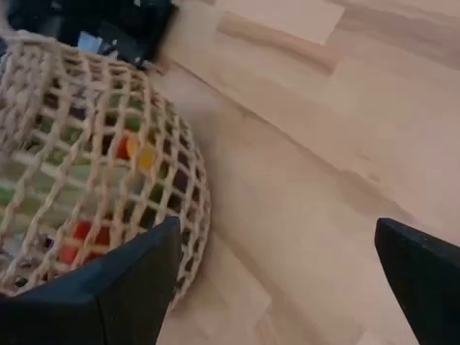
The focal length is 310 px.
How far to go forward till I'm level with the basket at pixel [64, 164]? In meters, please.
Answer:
0.142
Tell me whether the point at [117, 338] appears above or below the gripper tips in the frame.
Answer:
below
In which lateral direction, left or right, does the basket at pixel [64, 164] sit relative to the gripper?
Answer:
left
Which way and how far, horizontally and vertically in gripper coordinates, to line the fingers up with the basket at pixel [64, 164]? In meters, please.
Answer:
left: 0.163; down: 0.024
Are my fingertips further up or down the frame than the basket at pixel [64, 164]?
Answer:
down
